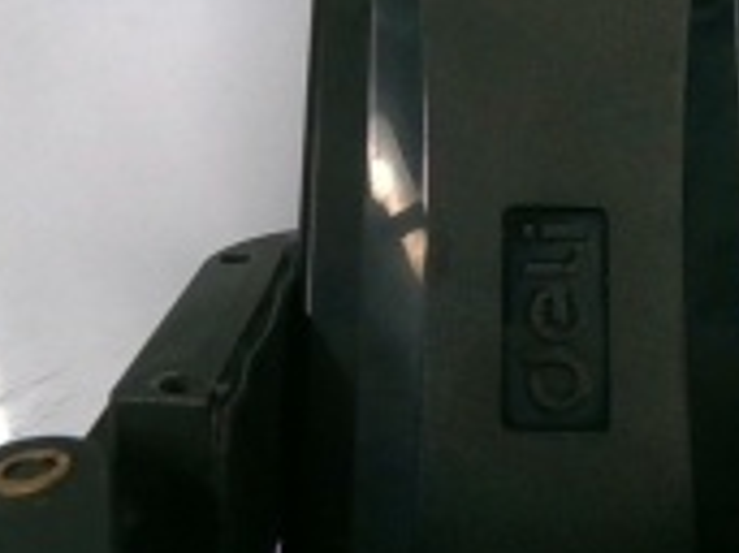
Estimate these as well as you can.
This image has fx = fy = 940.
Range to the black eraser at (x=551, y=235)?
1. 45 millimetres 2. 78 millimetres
2
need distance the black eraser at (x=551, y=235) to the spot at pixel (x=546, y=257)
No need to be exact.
2 millimetres.
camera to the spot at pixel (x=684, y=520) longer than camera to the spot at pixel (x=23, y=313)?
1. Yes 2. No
2
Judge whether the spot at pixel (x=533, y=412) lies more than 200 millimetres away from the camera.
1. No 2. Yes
1
